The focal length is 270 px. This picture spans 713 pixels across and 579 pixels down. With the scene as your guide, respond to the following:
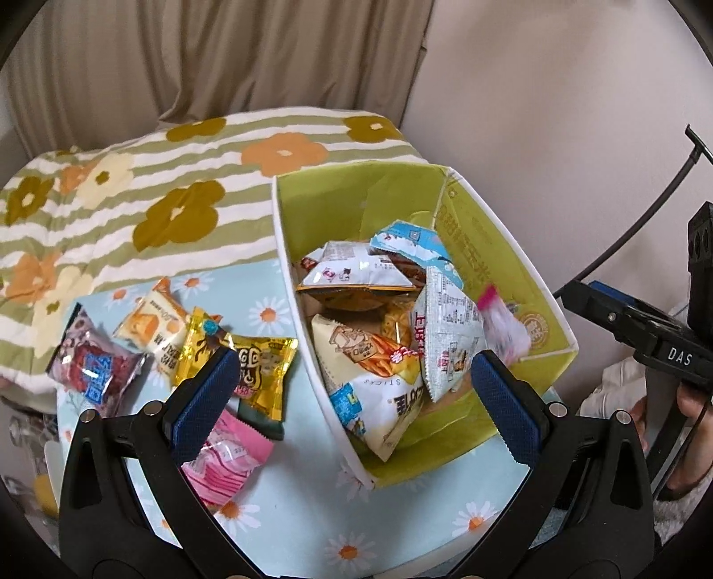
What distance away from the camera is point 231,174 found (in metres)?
0.741

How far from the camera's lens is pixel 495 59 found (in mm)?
650

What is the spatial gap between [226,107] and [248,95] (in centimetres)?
12.3

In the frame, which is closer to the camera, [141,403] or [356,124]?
[141,403]

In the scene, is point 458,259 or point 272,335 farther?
point 458,259

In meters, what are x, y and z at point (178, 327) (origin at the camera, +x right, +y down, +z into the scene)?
(-0.184, 0.054, 0.240)

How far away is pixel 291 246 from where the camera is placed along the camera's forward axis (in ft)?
1.085

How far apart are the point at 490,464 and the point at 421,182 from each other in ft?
1.256

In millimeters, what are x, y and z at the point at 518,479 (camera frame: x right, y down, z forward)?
(207, 258, 226)

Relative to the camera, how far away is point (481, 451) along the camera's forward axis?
0.250 metres

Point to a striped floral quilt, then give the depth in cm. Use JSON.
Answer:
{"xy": [134, 214], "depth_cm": 59.0}

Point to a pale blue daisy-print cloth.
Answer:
[303,526]

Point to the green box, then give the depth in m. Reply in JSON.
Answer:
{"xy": [504, 267], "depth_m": 0.291}

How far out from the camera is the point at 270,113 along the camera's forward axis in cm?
95.5

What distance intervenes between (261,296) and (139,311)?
0.160m

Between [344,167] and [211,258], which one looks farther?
[211,258]

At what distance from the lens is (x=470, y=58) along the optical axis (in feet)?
2.458

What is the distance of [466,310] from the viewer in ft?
0.773

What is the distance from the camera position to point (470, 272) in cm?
34.7

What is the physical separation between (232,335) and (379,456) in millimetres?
168
